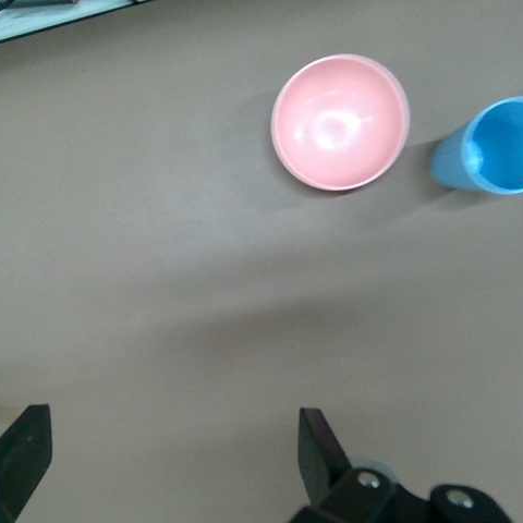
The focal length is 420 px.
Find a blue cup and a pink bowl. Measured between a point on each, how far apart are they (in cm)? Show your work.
Blue cup: pixel (498, 146), depth ≈ 43.1 cm
Pink bowl: pixel (340, 121), depth ≈ 47.0 cm
Offset in the image plane ≈ 15.6 cm
Depth offset = 47.0 - 43.1 = 3.9 cm
Total distance = sqrt(offset in the image plane^2 + depth offset^2) = sqrt(15.6^2 + 3.9^2) = 16.1 cm
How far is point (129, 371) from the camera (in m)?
0.534
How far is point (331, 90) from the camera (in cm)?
45.9
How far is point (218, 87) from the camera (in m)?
0.491
